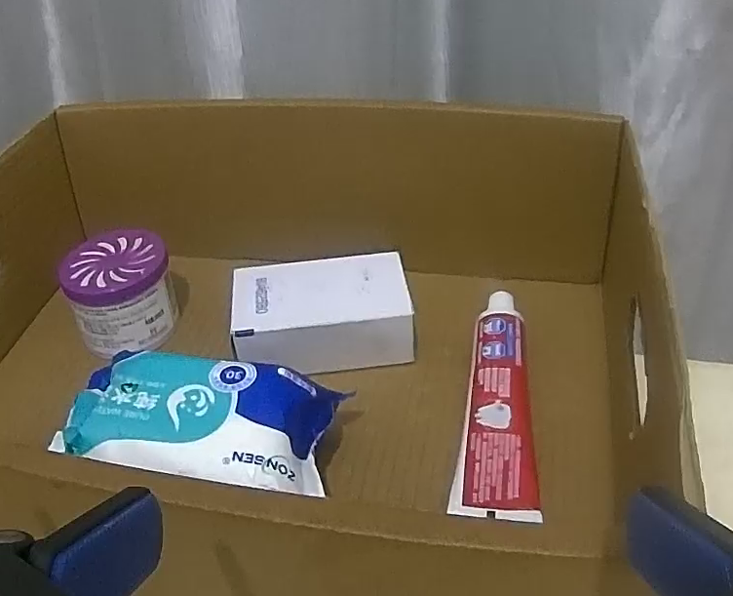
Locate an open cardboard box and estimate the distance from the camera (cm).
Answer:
[306,591], 19.3 cm

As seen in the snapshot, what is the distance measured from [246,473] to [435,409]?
4.65 inches

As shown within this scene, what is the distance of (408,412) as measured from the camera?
1.141ft

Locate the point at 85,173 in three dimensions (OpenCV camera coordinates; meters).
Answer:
(-0.179, -0.080, 0.425)

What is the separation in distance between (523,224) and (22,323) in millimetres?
306

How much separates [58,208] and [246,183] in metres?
0.12

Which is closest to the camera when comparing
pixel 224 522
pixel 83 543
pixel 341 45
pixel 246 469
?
pixel 83 543

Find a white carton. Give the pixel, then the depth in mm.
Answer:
[321,308], 363 mm

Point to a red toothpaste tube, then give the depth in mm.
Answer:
(498, 411), 318 mm

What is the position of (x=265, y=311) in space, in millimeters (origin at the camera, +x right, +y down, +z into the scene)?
(-51, 7, 362)

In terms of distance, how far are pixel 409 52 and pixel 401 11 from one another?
0.107 ft

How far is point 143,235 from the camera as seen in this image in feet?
1.30

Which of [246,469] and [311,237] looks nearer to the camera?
[246,469]

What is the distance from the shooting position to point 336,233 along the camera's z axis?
430 mm

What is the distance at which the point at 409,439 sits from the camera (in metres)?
0.33

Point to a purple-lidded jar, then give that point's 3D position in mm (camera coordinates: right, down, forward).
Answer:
(118, 297), at (-131, -1, 364)

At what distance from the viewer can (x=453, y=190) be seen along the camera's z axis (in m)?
0.40

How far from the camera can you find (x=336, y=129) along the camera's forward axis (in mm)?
393

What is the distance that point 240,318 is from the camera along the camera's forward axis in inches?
14.09

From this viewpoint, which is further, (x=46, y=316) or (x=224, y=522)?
(x=46, y=316)

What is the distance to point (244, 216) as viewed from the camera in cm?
43.2
